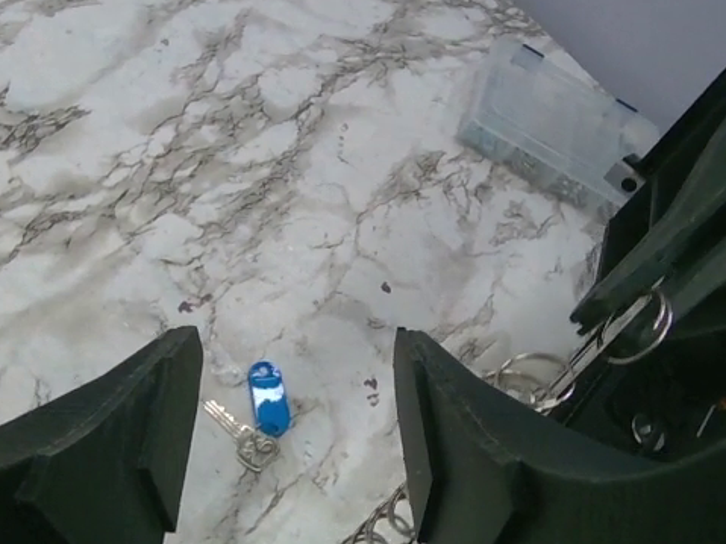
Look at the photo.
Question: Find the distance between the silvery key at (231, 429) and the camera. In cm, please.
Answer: 35.7 centimetres, roughly.

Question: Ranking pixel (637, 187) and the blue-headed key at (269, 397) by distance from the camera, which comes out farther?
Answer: The blue-headed key at (269, 397).

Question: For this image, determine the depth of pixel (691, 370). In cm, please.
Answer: Around 49.9 centimetres.

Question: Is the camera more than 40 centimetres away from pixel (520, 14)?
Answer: Yes

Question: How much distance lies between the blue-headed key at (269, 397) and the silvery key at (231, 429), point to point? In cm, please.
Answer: Roughly 3.1 centimetres.

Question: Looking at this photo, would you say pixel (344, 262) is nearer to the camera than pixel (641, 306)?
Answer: No

